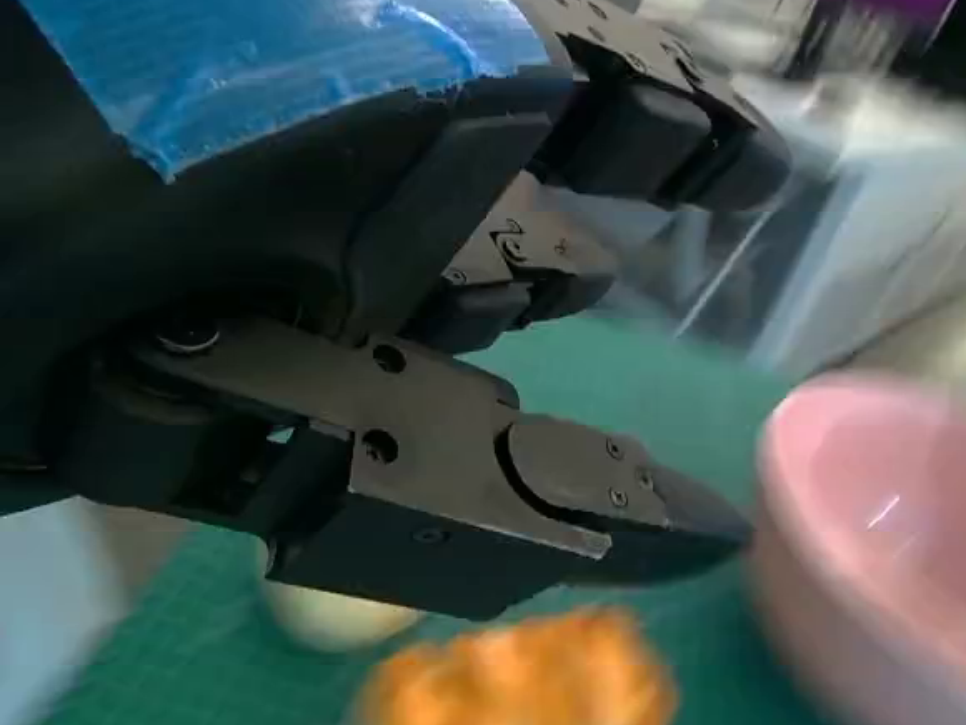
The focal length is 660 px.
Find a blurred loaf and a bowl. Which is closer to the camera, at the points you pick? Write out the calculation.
Blurred loaf: pixel (518, 697), depth: about 22.5 cm
Bowl: pixel (916, 555), depth: about 34.5 cm
Comparison: 22.5 < 34.5
Closer to the camera: blurred loaf
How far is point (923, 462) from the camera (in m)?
0.348
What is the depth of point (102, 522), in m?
0.283
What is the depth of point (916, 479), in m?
0.349
